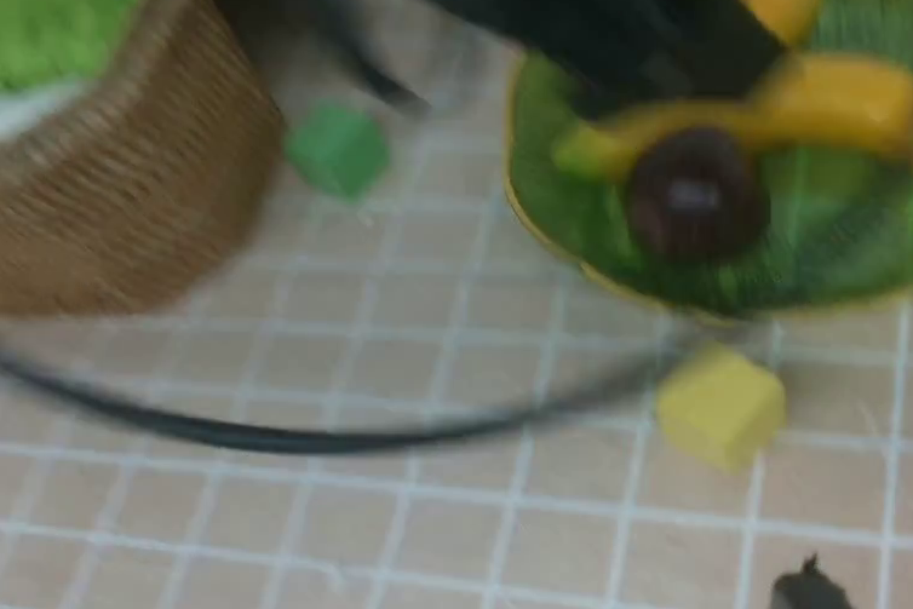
(1) To pick up the yellow cube, how wide is it across? Measure in m. Roughly is fine.
Solution: 0.05 meters
(2) In the real world, how wide is the mangosteen? Measure in m. Roughly is fine.
Solution: 0.05 meters
